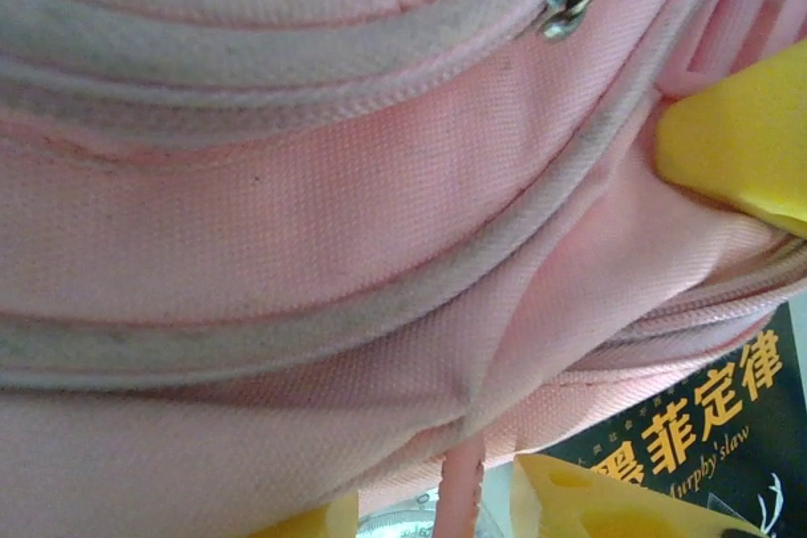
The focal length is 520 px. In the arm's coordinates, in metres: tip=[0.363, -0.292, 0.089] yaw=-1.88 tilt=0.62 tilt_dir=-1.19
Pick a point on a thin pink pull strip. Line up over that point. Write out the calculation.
Thin pink pull strip: at (458, 520)
Going straight down, the gripper lands at: (434, 480)
Gap right in the picture: about -0.001 m
Gap up in the picture: about -0.003 m
Picture right, in the arm's axes = (cos(yaw), sin(yaw)) = (cos(-1.88), sin(-1.88)) = (-0.304, -0.953)
Picture up, in the arm's axes = (-sin(yaw), cos(yaw)) = (0.953, -0.304)
Move = gap right * picture right + gap up * picture up = -0.001 * (-0.304, -0.953) + (-0.003) * (0.953, -0.304) = (-0.003, 0.002) m
New position = tip + move = (0.363, -0.292) + (-0.003, 0.002) = (0.360, -0.290) m
Distance to move = sqrt((-0.003)^2 + 0.002^2) = 0.004 m
Lined up to begin with (within 0.02 m)? 0.004 < 0.02, so yes
